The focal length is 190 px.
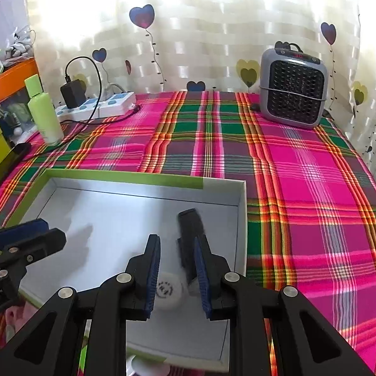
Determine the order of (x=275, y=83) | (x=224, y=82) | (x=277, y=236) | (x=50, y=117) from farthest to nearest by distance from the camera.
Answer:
(x=224, y=82)
(x=50, y=117)
(x=275, y=83)
(x=277, y=236)

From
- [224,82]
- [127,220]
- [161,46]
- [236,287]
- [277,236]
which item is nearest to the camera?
[236,287]

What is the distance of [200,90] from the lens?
427mm

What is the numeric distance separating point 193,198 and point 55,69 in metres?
0.594

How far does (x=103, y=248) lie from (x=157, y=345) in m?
0.100

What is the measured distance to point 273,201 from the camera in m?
0.187

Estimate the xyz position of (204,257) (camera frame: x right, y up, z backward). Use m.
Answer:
(0.009, -0.034, -0.092)

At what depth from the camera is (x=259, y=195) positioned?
0.195 m

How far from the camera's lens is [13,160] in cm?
27.5

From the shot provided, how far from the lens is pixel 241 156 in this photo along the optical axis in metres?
0.239

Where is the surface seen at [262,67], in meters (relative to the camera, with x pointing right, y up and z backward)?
(0.123, 0.193, -0.251)

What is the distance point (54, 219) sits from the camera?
18.8cm

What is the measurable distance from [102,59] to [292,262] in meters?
0.607

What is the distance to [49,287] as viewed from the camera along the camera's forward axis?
5.17 inches

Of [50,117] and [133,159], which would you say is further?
[50,117]

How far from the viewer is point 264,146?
25.2 cm

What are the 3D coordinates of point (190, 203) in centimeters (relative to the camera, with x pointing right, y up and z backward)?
(0.3, -1.5, -19.2)

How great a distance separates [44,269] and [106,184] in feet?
0.385

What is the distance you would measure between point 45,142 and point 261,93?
42.0 centimetres

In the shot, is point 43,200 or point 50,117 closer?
point 43,200

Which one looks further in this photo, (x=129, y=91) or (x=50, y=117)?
(x=129, y=91)

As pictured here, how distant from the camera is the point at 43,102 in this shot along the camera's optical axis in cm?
25.6

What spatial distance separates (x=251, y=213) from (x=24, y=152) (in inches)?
17.20
